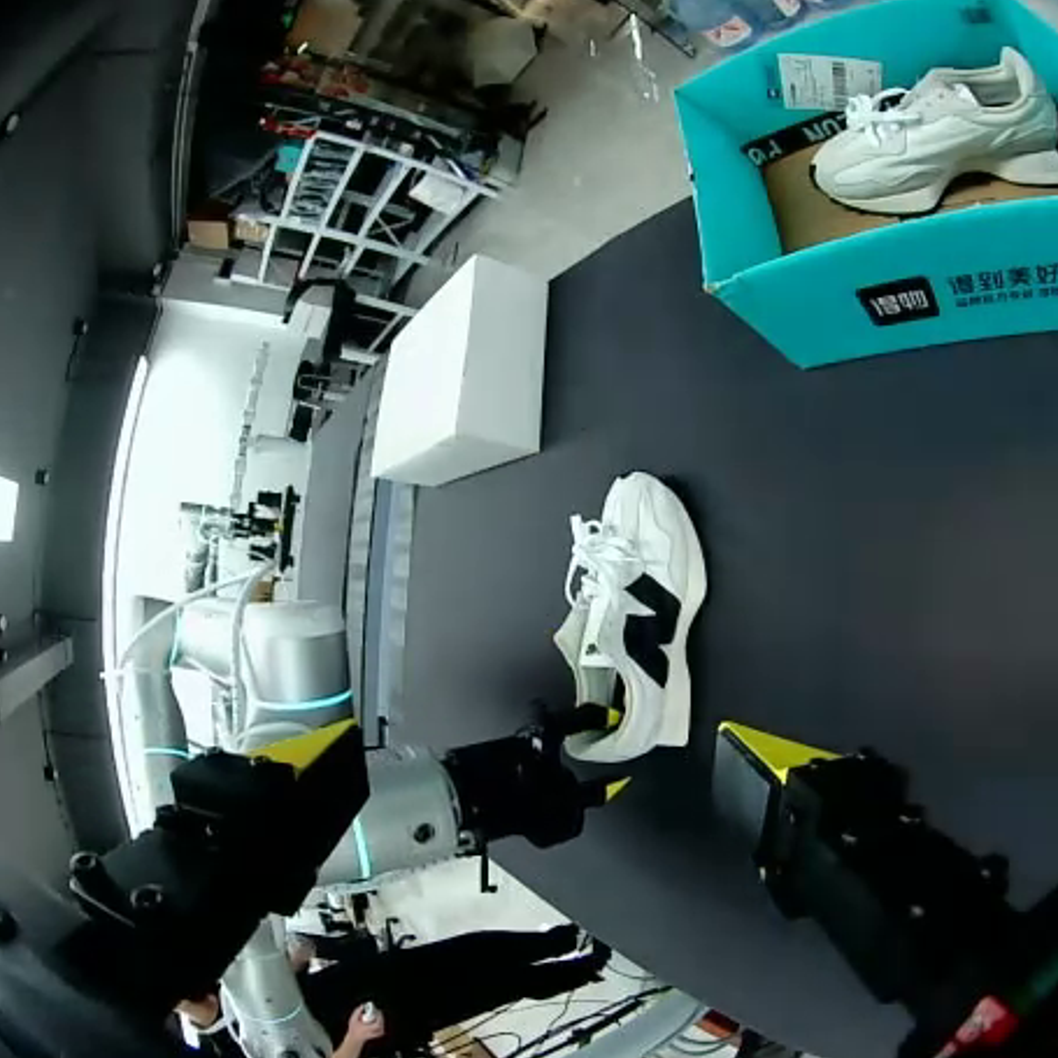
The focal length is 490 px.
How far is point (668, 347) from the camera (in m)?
0.520
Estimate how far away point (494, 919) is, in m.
2.156
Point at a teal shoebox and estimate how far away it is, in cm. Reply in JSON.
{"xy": [782, 289], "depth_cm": 27.1}
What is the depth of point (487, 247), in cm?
275.3
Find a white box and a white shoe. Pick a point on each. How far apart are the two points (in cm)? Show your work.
White box: pixel (463, 387), depth ≈ 62.6 cm
White shoe: pixel (633, 584), depth ≈ 45.0 cm
Difference across the image ≈ 31.7 cm
Depth difference = 62.6 - 45.0 = 17.6 cm
Distance = √(difference across the image² + depth difference²) = √(31.7² + 17.6²) = 36.3 cm
